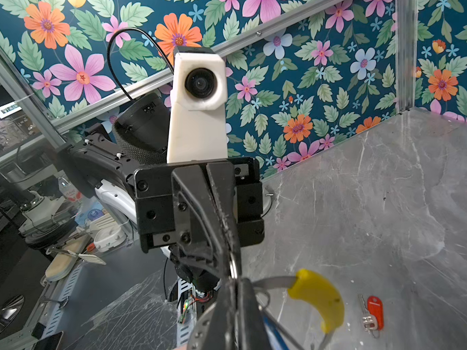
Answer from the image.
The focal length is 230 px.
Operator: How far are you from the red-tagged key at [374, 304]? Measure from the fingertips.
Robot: 15.8 in
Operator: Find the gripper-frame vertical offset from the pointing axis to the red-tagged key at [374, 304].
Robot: down: 11.0 in
